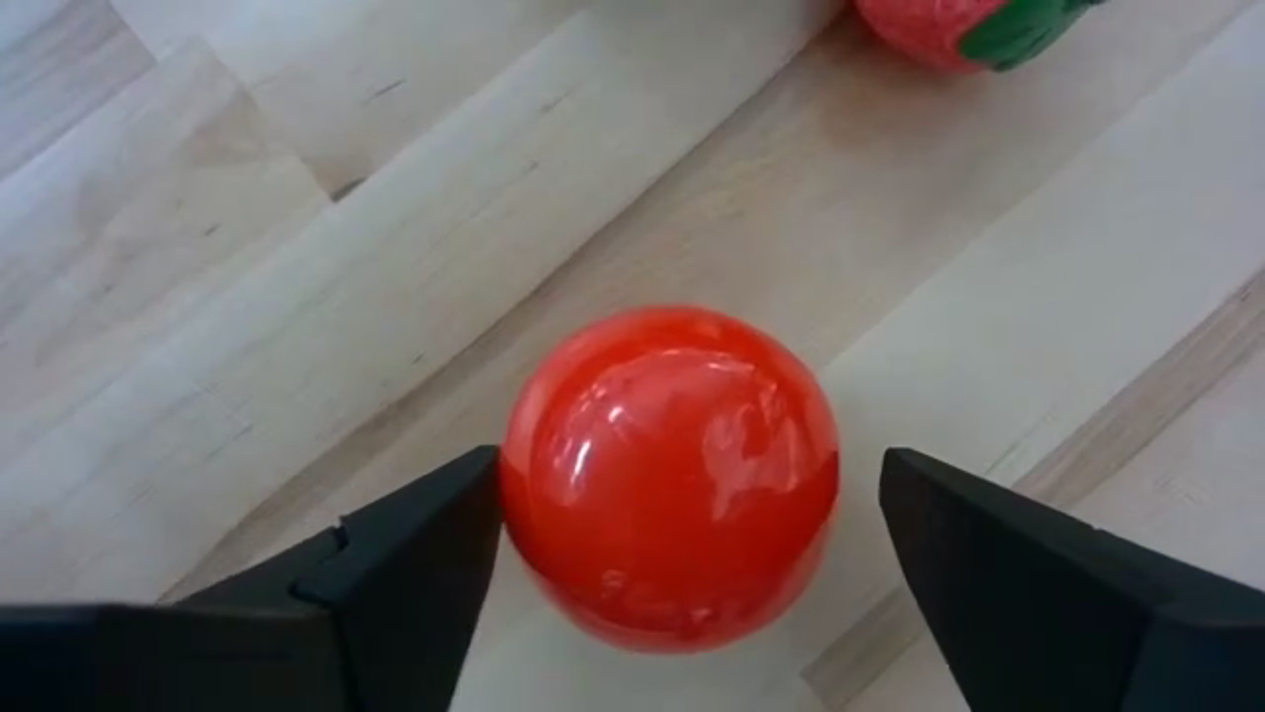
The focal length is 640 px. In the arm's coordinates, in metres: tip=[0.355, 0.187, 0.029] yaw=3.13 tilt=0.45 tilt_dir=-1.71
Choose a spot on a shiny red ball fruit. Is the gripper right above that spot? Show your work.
Shiny red ball fruit: pixel (669, 475)
Where the gripper would land: (697, 473)
Gap right in the picture ≈ -0.008 m
Gap up in the picture ≈ 0.002 m
Picture right, in the arm's axes = (cos(yaw), sin(yaw)) = (cos(3.13), sin(3.13)) = (-1.000, 0.012)
Picture up, in the arm's axes = (-sin(yaw), cos(yaw)) = (-0.012, -1.000)
Move = gap right × picture right + gap up × picture up = -0.008 × (-1.000, 0.012) + 0.002 × (-0.012, -1.000) = (0.008, -0.002) m
Target = tip + move = (0.355, 0.187) + (0.008, -0.002) = (0.363, 0.185) m
Length of the move = √(0.008² + (-0.002)²) = 0.008 m
Lined up (within 0.02 m)? 0.008 < 0.02, so yes
